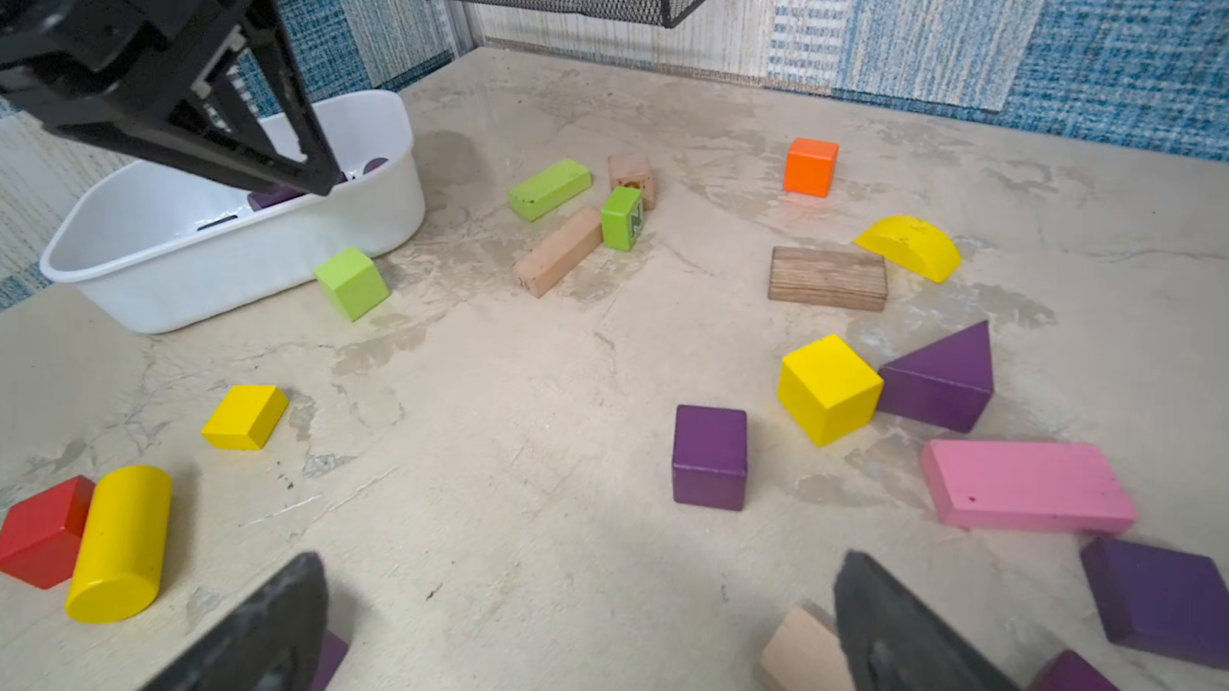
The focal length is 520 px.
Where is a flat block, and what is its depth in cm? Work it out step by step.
Location: (1164, 598)
Opposite edges: (1157, 654), (1179, 551)
Size in pixels = √((1179 − 1157)² + (654 − 551)²) = 105 px
Actual size ≈ 3.4 cm
Distance from the camera = focal length × actual size ÷ size in pixels = 520 × 3.4 ÷ 105 = 16.8 cm
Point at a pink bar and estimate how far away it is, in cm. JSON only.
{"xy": [1026, 487], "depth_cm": 19.8}
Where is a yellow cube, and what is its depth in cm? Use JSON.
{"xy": [830, 391], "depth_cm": 22.3}
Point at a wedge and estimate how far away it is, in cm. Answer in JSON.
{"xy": [941, 380], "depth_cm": 21.9}
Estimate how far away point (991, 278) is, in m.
0.291
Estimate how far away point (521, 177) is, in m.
0.441
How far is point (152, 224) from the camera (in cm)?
42.4
